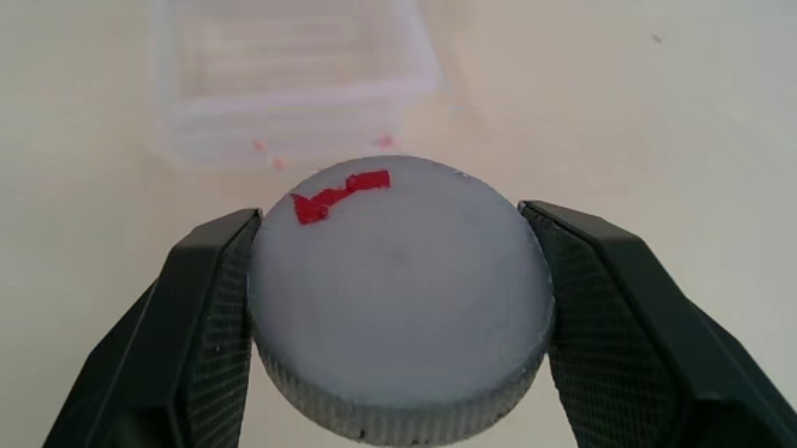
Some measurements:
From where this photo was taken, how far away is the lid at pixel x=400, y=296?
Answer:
Somewhere near 8.1 cm.
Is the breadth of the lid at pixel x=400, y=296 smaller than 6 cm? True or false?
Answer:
true
